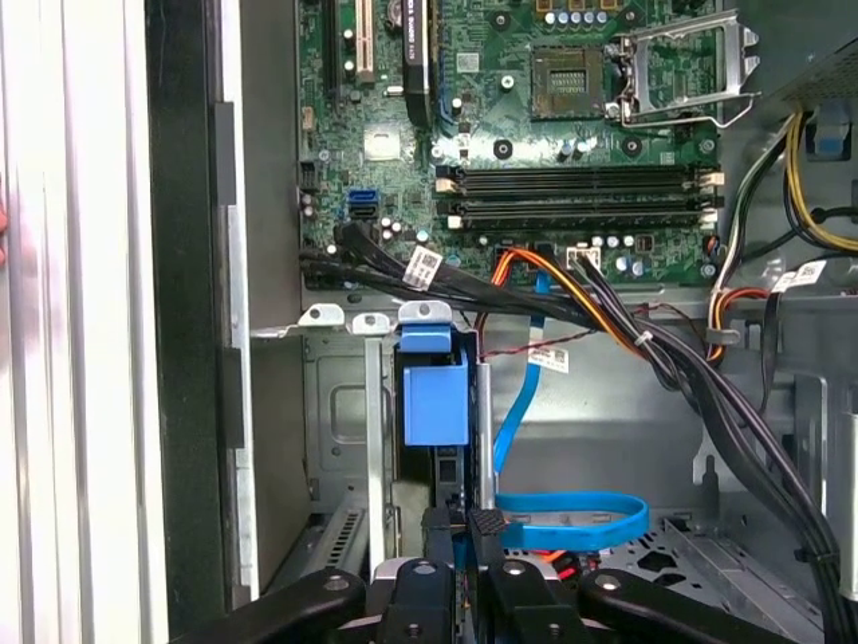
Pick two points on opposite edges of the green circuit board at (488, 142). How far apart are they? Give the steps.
Physical size ~ 24.5 cm
Edges: (300, 142), (717, 142)
Apparent size = 717 - 300 = 417 px
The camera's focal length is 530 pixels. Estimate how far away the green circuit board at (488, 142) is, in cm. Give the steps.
Distance = focal length * physical size / apparent size = 530 * 24.5 / 417 = 31.1 cm
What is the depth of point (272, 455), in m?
0.253
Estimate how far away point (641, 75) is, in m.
0.303
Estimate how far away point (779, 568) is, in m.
0.264
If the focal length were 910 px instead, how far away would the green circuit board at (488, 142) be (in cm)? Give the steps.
Distance = focal length * physical size / apparent size = 910 * 24.5 / 417 = 53.5 cm
